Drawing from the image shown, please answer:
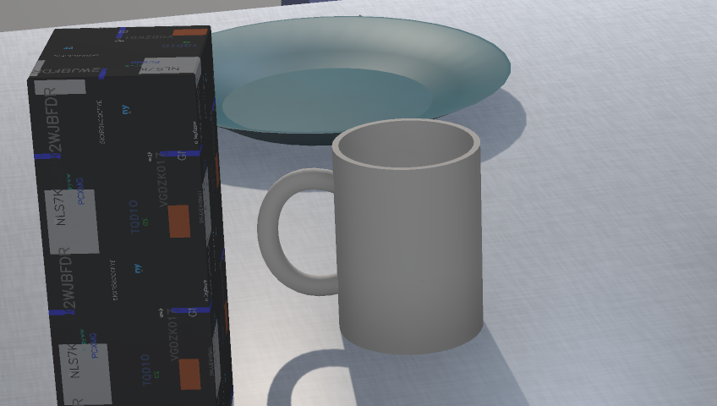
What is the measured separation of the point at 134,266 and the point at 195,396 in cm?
6.3

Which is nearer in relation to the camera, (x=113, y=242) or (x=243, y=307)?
(x=113, y=242)

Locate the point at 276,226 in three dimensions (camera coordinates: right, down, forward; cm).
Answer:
(-3.9, 1.1, 105.4)

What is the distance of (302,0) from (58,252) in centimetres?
261.1

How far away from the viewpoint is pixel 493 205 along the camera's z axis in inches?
47.84

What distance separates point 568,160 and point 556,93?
0.380ft

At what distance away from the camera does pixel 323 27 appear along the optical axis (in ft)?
4.784

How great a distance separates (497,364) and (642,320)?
83 millimetres

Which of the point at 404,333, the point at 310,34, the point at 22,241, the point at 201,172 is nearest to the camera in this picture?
the point at 201,172

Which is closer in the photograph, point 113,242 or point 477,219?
point 113,242

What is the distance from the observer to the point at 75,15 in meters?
4.438

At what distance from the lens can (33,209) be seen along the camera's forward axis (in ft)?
4.045

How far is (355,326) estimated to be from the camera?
3.457ft

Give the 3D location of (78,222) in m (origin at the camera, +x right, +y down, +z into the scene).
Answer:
(-0.113, 0.008, 0.913)

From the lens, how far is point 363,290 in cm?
104.2

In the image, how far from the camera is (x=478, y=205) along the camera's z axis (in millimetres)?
1043

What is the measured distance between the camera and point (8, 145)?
1.329 metres
